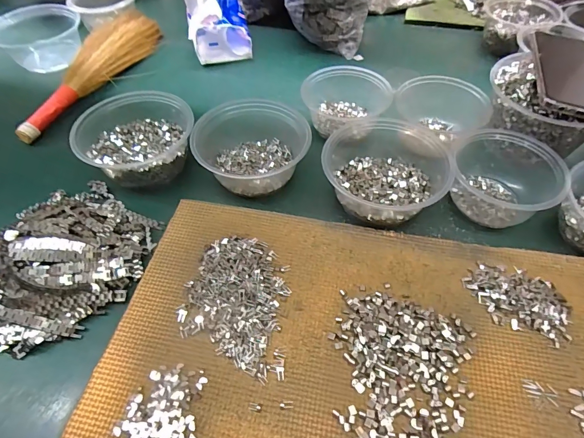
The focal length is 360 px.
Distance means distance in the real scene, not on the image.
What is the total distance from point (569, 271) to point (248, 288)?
31.6cm

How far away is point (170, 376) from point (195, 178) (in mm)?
243

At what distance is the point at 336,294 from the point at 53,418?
257mm

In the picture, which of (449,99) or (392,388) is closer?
(392,388)

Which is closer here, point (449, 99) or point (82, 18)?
point (449, 99)

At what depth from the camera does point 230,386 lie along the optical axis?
0.981 feet

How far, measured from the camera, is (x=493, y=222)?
1.327 ft

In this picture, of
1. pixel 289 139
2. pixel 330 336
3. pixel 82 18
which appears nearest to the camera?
pixel 330 336

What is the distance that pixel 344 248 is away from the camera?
0.384 meters

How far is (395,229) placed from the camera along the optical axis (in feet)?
1.311

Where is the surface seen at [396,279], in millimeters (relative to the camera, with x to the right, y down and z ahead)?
(105, 60, 363)

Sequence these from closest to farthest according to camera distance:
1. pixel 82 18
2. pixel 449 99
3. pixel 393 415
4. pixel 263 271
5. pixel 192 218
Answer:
pixel 393 415, pixel 263 271, pixel 192 218, pixel 449 99, pixel 82 18

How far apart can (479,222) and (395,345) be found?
18.3cm

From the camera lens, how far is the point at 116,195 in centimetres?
42.8

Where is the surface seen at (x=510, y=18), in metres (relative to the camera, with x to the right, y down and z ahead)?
(0.363, -0.333, 0.606)

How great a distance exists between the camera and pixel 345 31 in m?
0.603

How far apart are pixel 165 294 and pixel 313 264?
5.84 inches

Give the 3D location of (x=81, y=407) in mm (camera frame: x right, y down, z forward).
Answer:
(-168, 150, 290)

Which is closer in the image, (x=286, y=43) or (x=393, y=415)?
(x=393, y=415)

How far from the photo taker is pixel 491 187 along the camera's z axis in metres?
0.434

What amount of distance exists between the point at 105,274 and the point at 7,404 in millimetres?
125

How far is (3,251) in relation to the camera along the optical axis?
0.345 m

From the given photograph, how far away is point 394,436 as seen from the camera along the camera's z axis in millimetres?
275
